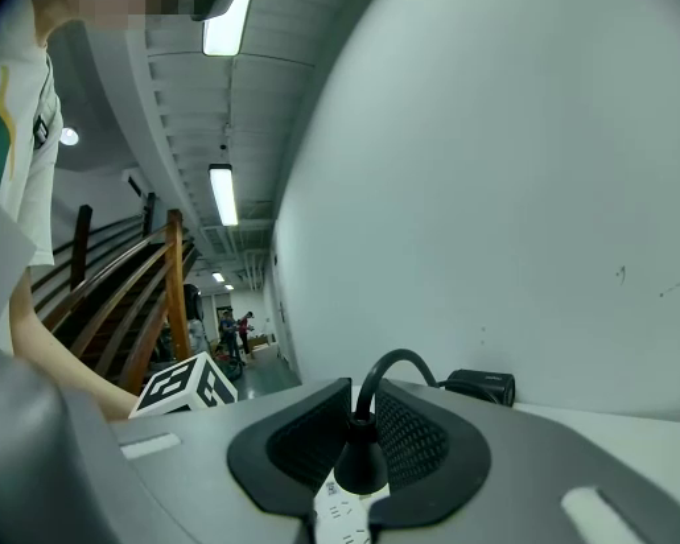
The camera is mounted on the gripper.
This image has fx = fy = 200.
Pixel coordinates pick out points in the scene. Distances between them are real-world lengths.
How far does pixel (291, 380) sit from pixel (392, 210)? Tell me briefly. Answer: The Euclidean distance from pixel (392, 210) to pixel (291, 380) measures 9.8 feet.
Checking: how far is pixel (240, 218) from pixel (223, 147)? Tell me briefly. Answer: The distance separating pixel (240, 218) and pixel (223, 147) is roughly 4.7 feet.
If you stretched a string from pixel (437, 420) straight to pixel (252, 243), how long would it be? Tell me briefly. Answer: The Euclidean distance from pixel (437, 420) to pixel (252, 243) measures 13.9 feet.
How much farther off is pixel (252, 243) than pixel (437, 420)? Answer in a sentence. Answer: Pixel (252, 243) is farther from the camera than pixel (437, 420) by 12.5 feet.
Which has the larger depth value, pixel (240, 218) or pixel (392, 210)? Answer in a sentence. Answer: Measured from the camera, the farther of pixel (240, 218) and pixel (392, 210) is pixel (240, 218).
Quick sanity check: pixel (223, 147) more than 10 feet out from the camera? Answer yes or no. Answer: no
Does the camera see pixel (421, 198) at a greater distance than pixel (291, 380)? Answer yes or no. Answer: no
